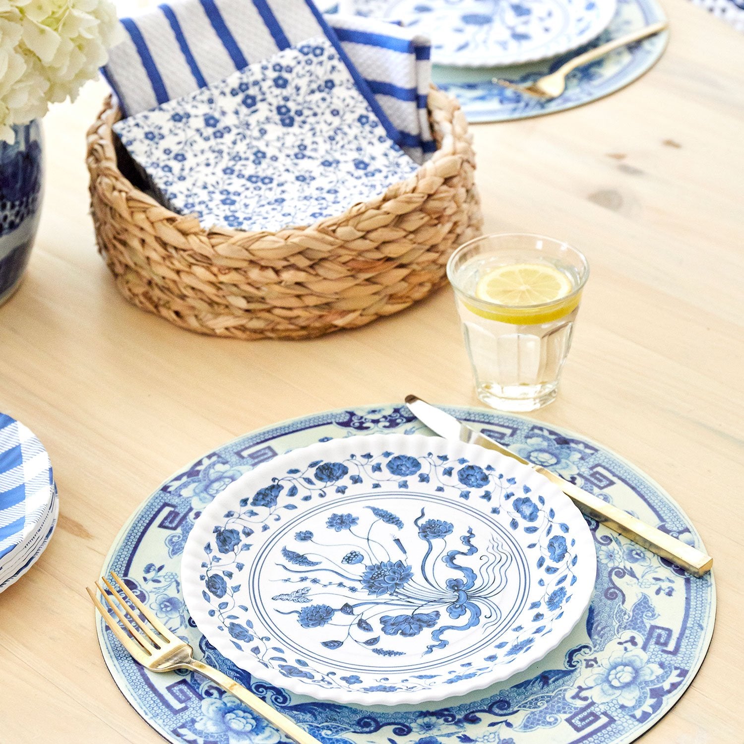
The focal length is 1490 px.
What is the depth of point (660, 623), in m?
0.77
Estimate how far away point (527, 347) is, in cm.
88.6
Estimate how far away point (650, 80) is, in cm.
121.6
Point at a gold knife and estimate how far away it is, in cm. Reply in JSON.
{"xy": [573, 493], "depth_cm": 83.1}
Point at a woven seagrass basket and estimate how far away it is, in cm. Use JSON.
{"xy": [288, 257], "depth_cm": 91.2}
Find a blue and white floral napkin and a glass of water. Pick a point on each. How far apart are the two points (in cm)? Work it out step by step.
Blue and white floral napkin: pixel (268, 143), depth ≈ 103.1 cm
Glass of water: pixel (517, 315), depth ≈ 87.0 cm
Gap across the image ≈ 20.0 cm
Depth gap = 103.1 - 87.0 = 16.1 cm
Straight-line distance = sqrt(gap across the image^2 + depth gap^2) = sqrt(20.0^2 + 16.1^2) = 25.7 cm
